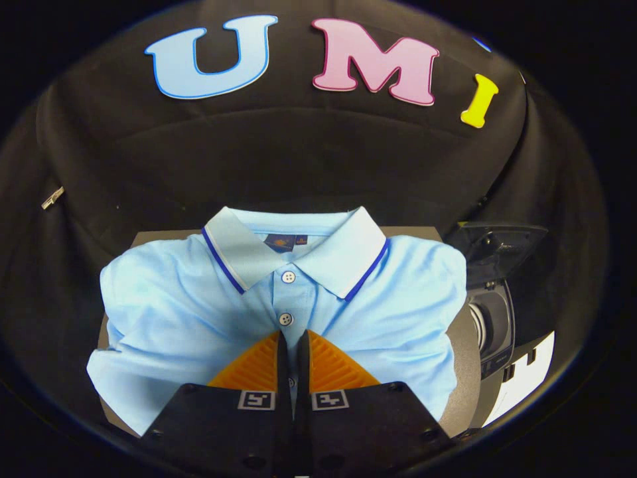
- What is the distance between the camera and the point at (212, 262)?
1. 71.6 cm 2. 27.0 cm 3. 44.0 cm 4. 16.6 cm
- 4
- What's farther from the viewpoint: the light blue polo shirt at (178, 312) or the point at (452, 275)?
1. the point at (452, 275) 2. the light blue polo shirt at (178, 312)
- 1
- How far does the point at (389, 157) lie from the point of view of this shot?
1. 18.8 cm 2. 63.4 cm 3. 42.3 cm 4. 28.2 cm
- 2
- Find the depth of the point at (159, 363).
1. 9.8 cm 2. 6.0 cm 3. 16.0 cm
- 1
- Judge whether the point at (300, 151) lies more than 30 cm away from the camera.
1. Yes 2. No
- 1
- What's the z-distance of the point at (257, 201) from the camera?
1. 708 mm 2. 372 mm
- 1
